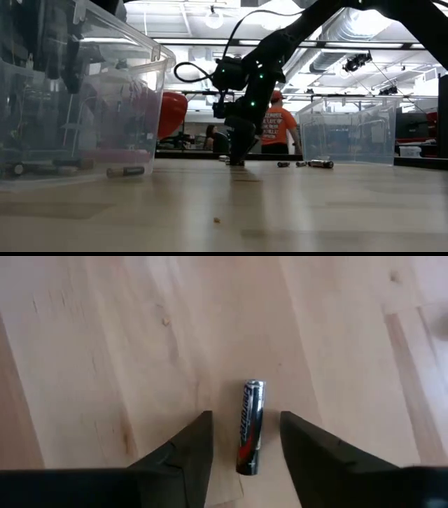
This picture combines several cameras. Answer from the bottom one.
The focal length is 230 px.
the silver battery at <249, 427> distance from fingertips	1.6 cm
